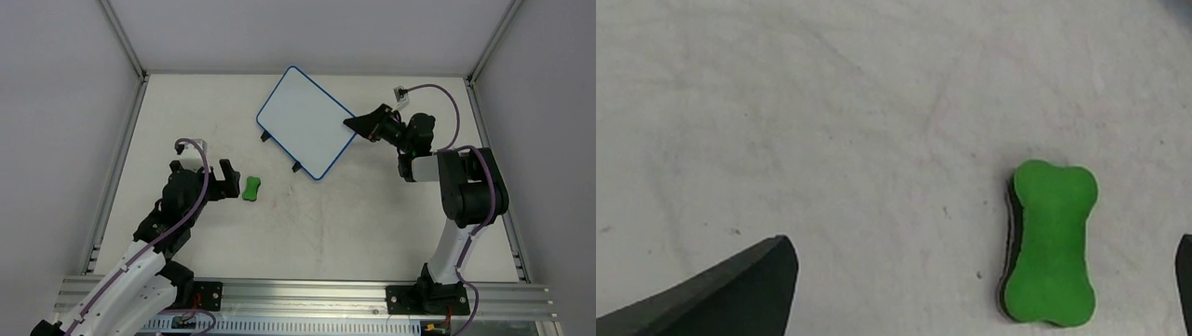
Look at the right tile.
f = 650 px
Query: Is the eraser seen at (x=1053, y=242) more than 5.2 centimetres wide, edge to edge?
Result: No
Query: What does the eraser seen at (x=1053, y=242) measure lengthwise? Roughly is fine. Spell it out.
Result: Seven centimetres
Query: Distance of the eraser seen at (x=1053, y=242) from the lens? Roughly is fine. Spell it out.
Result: Twenty-eight centimetres
